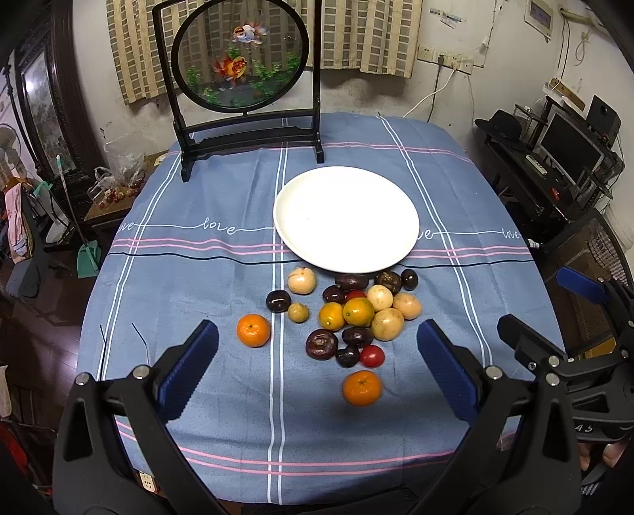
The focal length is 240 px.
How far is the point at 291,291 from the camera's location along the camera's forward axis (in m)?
0.36

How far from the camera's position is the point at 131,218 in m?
0.43

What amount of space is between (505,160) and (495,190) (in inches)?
18.85

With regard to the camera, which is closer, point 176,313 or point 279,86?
point 176,313

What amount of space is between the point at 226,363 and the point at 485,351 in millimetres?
383

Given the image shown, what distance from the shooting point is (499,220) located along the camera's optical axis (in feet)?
1.45

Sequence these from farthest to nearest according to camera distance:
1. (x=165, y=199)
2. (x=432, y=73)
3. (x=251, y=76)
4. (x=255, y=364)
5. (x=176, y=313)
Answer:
(x=432, y=73)
(x=165, y=199)
(x=251, y=76)
(x=176, y=313)
(x=255, y=364)

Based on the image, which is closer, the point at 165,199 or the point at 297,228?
the point at 297,228

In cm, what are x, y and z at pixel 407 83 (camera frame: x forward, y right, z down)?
(96.5, 46.3, -85.5)

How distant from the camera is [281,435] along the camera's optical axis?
23.5 cm

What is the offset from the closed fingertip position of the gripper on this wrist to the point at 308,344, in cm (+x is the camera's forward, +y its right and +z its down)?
(17.0, -1.0, 8.7)

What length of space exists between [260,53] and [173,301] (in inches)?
20.37

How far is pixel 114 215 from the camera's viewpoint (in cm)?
87.0

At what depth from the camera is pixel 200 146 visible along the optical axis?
546 mm

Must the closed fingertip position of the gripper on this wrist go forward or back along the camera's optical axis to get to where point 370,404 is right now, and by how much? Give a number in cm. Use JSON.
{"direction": "forward", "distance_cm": 11.4}

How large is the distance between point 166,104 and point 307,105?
77.8 cm

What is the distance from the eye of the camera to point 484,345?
0.956 ft

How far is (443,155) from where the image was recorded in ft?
1.87

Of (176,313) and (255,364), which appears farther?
(176,313)

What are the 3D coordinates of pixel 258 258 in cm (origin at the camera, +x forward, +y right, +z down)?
(39.6, -9.7, 1.3)

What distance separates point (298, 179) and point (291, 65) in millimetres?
272

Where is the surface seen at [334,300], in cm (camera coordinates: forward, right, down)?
(33.8, 2.6, 7.0)

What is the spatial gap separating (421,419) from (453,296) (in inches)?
7.93

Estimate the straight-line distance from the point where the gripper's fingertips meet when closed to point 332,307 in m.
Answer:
0.19

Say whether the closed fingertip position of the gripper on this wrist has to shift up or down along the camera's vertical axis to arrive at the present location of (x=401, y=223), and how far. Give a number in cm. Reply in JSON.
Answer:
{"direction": "up", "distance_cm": 8.6}

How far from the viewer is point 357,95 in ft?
3.43

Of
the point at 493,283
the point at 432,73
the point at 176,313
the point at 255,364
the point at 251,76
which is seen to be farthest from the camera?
the point at 432,73
